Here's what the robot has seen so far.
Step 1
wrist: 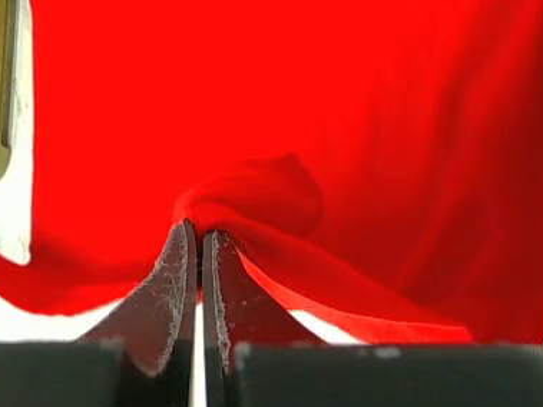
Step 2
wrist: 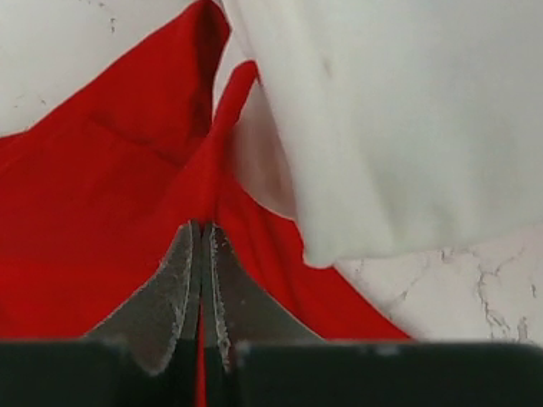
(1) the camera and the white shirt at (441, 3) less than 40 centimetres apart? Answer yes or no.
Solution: yes
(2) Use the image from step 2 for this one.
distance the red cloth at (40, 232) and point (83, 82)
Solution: Looks like 9.1 centimetres.
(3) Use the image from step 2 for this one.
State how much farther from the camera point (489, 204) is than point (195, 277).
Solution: Point (489, 204) is 5.2 centimetres farther back.
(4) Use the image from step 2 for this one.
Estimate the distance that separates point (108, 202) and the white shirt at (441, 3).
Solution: 20.7 centimetres
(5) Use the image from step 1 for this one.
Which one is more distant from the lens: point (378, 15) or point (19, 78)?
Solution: Point (19, 78) is further away.
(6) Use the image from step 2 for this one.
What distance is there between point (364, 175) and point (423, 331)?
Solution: Straight line: 18.0 centimetres.
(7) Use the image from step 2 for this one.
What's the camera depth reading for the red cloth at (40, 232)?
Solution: I'd say 29.7 centimetres.
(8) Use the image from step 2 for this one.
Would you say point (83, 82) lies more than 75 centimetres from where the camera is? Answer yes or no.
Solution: no
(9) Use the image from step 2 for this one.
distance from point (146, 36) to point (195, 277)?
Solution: Somewhere around 24.7 centimetres.
